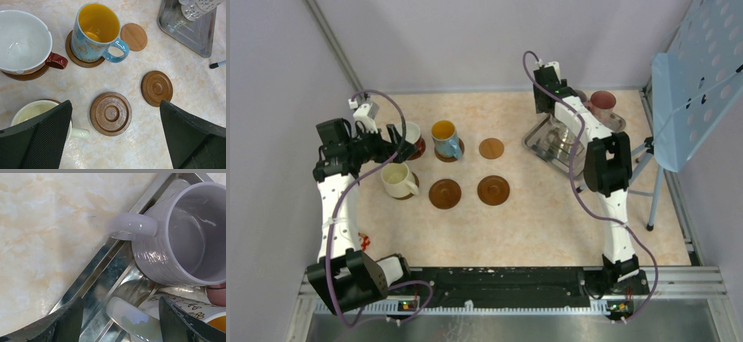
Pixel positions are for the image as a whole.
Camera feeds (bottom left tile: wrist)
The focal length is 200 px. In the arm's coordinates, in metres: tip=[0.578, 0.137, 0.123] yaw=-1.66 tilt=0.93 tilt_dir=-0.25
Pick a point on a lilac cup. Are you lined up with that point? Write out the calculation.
Lilac cup: at (203, 233)
Going straight down, the gripper lands at: (104, 292)
Offset right in the image ≈ 0.125 m
Offset up in the image ≈ 0.075 m
Image right, in the arm's axes = (cos(yaw), sin(yaw)) = (cos(-1.66), sin(-1.66)) = (-0.089, -0.996)
Image up, in the arm's axes = (-sin(yaw), cos(yaw)) = (0.996, -0.089)
Move = offset right · image right + offset up · image up = 0.125 · (-0.089, -0.996) + 0.075 · (0.996, -0.089) = (0.064, -0.131) m
Goal = tip + move = (0.578, 0.137) + (0.064, -0.131) = (0.642, 0.006) m
Distance to move = √(0.064² + (-0.131)²) = 0.146 m
Lined up (within 0.02 m)? 0.146 ≥ 0.02, so no
